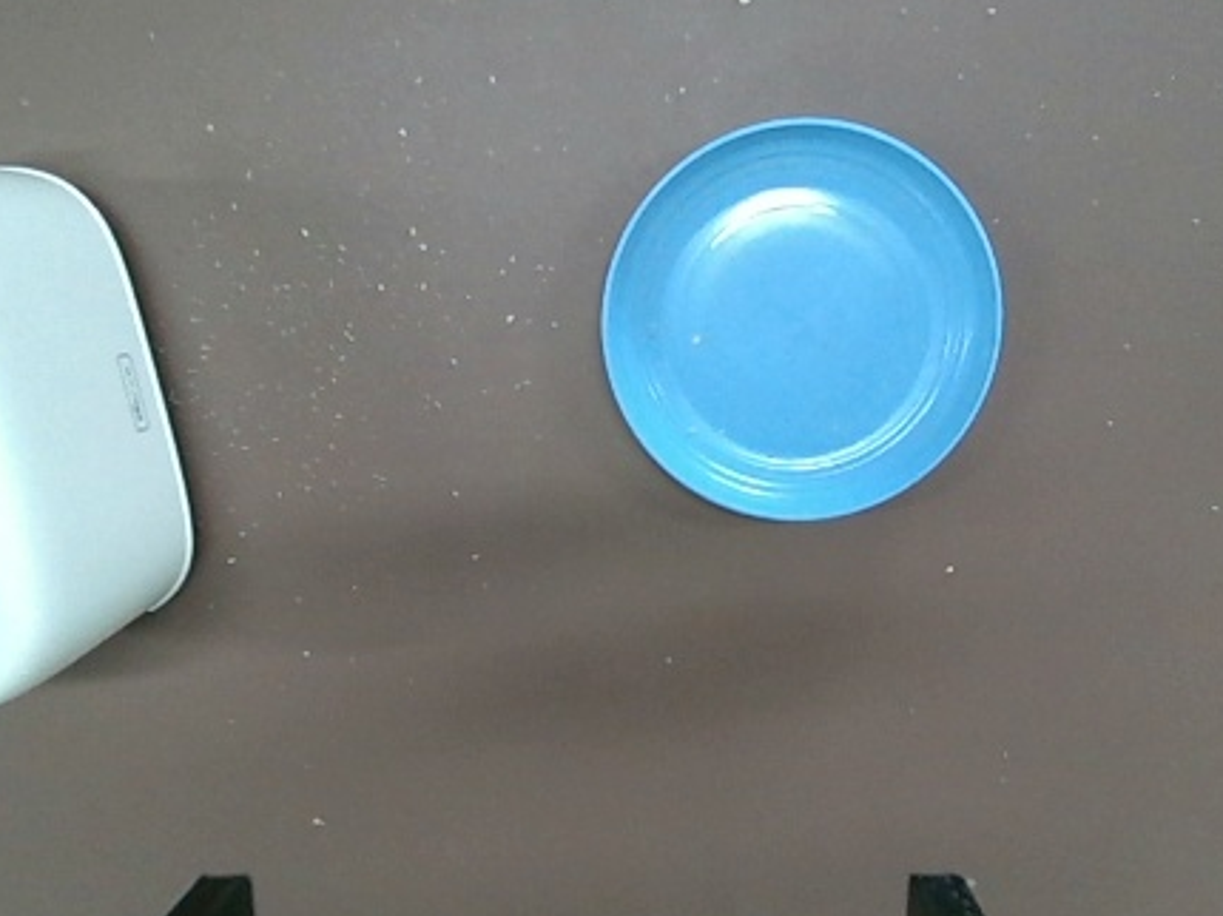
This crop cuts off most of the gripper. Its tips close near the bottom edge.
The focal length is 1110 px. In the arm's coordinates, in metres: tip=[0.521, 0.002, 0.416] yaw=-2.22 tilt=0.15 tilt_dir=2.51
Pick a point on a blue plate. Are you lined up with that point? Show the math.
Blue plate: pixel (800, 311)
Where the gripper would land: (631, 420)
Gap right in the picture ~ 0.086 m
Gap up in the picture ~ 0.051 m
Picture right, in the arm's axes = (cos(yaw), sin(yaw)) = (cos(-2.22), sin(-2.22)) = (-0.605, -0.797)
Picture up, in the arm's axes = (-sin(yaw), cos(yaw)) = (0.797, -0.605)
Move = gap right * picture right + gap up * picture up = 0.086 * (-0.605, -0.797) + 0.051 * (0.797, -0.605) = (-0.011, -0.099) m
Goal = tip + move = (0.521, 0.002) + (-0.011, -0.099) = (0.510, -0.097) m
Distance to move = sqrt((-0.011)**2 + (-0.099)**2) = 0.100 m
Lined up (within 0.02 m)? 0.100 >= 0.02, so no
